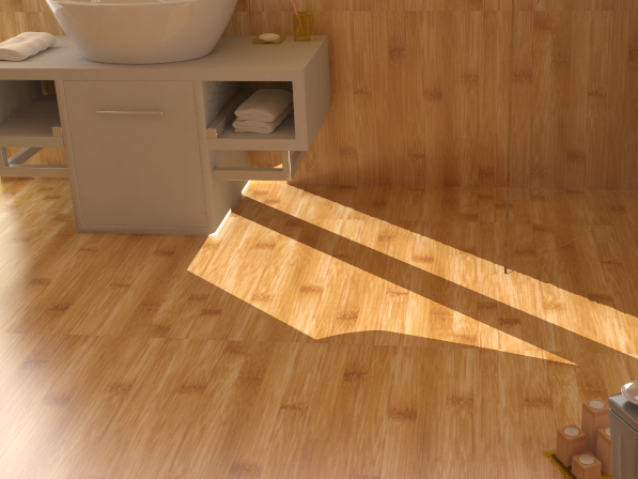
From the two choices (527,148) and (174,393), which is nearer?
(174,393)

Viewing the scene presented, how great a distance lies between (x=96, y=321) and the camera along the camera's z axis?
2694mm

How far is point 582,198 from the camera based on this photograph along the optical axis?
116 inches

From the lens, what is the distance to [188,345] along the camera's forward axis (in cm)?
254

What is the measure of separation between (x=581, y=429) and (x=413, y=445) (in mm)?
366

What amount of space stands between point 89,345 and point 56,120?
1058 millimetres

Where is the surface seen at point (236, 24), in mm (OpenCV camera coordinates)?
(-295, -774, 3394)

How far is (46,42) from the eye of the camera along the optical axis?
328 centimetres

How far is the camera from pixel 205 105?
119 inches

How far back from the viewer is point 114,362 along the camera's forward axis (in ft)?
8.15

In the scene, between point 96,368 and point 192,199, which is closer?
point 96,368

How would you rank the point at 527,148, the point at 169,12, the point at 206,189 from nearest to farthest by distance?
the point at 527,148, the point at 169,12, the point at 206,189

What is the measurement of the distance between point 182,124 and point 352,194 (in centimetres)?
74

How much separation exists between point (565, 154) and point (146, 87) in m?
1.32

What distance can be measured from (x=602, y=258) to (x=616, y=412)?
1.57 m

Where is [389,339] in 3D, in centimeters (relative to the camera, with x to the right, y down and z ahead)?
(19, 26, 252)

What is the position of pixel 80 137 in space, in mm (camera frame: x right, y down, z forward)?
(-774, -334, 3126)

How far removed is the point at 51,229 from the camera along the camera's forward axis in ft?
10.9

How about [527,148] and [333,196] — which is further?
[333,196]

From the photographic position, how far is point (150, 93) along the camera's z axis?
119 inches

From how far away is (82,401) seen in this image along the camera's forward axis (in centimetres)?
233

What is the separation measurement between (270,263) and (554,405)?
1.09 m

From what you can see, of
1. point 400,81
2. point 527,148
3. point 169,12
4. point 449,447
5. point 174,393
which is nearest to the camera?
point 449,447
